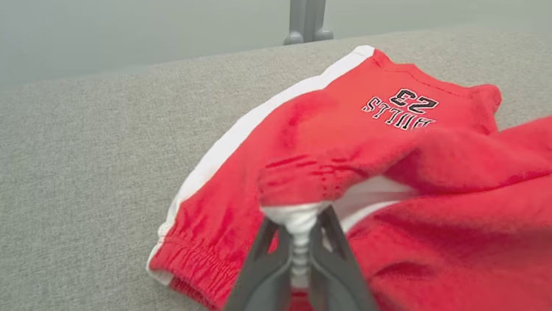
Measured from the camera, is point [55, 117] farther than point [156, 48]? No.
Compute the norm of the vector from point [156, 48] to point [55, 117]. Report lengths in metres. 0.379
I'm wondering how far point [215, 12] is from point [148, 108]. Report lengths in metres. 0.396
How far does the camera sit from point [3, 164]? Report lengths in metres. 0.263
Range to point [35, 261]? Report lengths in metres. 0.204
Camera-to-point [484, 301] range? Report lengths in metres. 0.121
